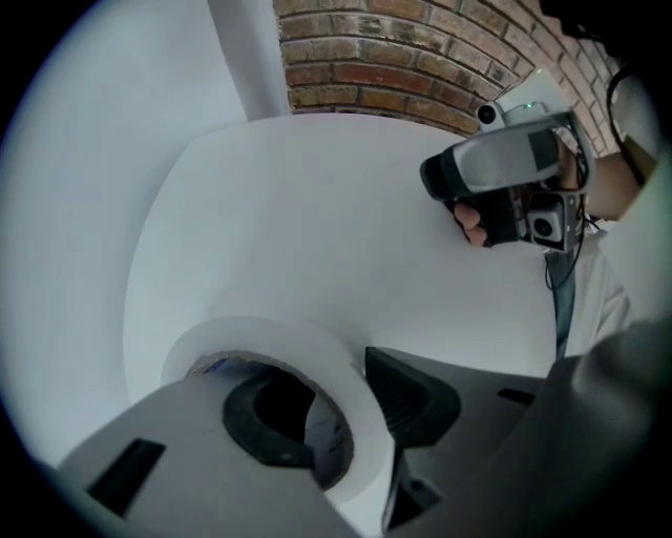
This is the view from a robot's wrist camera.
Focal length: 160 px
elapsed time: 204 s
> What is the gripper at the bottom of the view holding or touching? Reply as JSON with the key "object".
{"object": "white roll"}
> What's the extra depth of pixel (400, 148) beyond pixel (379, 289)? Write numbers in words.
Five centimetres.
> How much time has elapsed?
204 s
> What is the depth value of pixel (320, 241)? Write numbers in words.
Fourteen centimetres.
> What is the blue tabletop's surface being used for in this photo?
The tabletop is white, not blue; a roll is on it.
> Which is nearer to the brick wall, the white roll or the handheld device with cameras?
The handheld device
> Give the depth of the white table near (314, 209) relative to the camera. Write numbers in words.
Fifteen centimetres.
